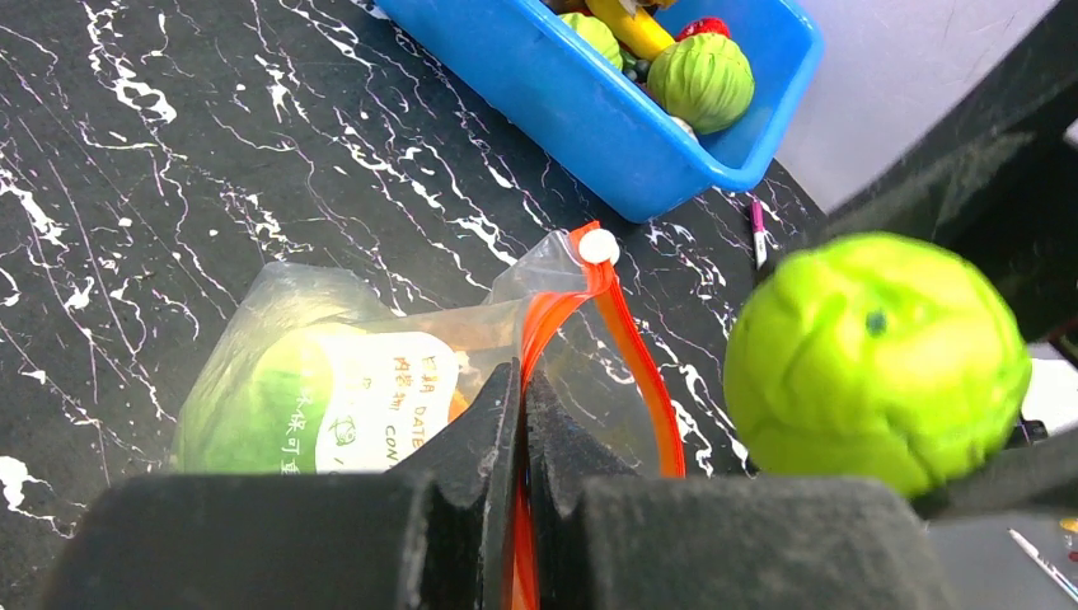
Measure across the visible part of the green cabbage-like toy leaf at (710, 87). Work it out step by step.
Actual size ≈ 9.2 cm
Endpoints: (670, 47), (739, 116)
Apparent size = √((739 − 670)² + (116 − 47)²) = 98 px
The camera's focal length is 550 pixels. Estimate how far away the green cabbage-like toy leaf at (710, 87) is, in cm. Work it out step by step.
Depth = focal length × actual size / apparent size = 550 × 9.2 / 98 = 51.6 cm
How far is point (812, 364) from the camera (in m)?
0.120
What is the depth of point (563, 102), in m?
0.440
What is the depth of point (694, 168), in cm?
40.5
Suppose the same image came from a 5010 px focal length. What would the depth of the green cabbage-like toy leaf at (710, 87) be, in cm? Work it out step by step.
Depth = focal length × actual size / apparent size = 5010 × 9.2 / 98 = 470.3 cm
